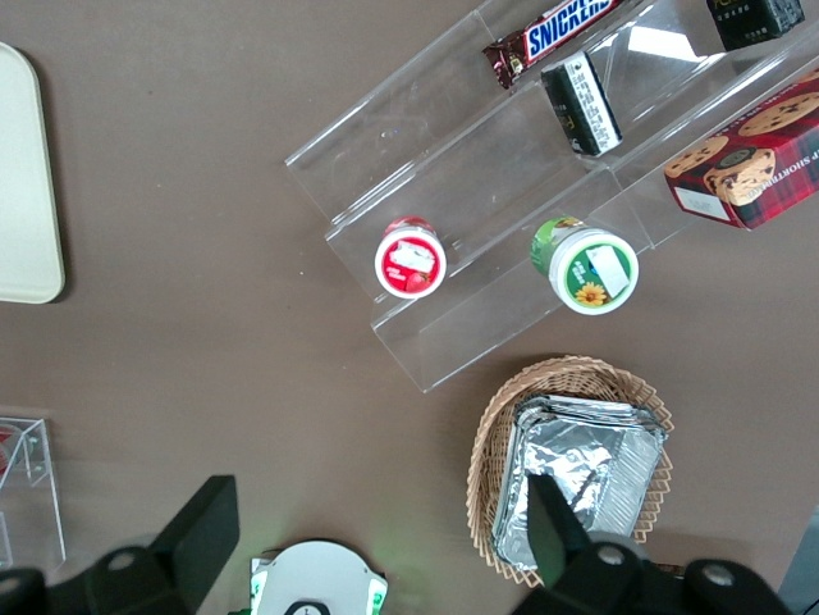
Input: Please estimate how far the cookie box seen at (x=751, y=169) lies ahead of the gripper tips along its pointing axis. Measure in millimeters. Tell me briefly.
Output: 160 mm forward.
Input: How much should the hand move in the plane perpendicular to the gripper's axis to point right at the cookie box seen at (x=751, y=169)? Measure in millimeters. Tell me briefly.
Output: Approximately 214 mm right and 118 mm up.
